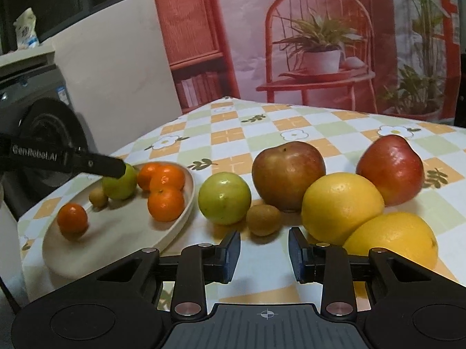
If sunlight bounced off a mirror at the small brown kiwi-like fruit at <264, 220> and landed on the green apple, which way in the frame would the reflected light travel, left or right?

left

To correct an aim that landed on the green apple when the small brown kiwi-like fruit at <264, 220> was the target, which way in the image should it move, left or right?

right

